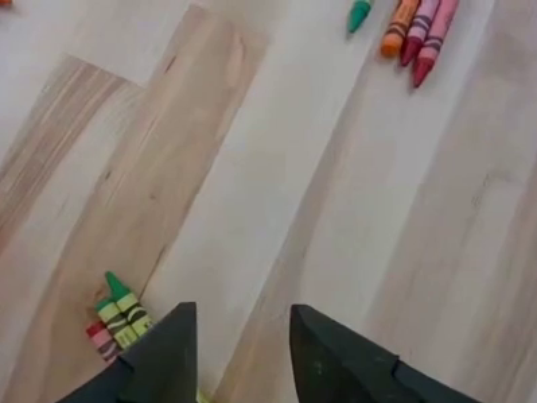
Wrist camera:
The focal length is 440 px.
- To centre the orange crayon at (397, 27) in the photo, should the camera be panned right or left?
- Right.
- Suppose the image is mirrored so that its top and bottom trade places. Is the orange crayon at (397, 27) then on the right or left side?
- Right.
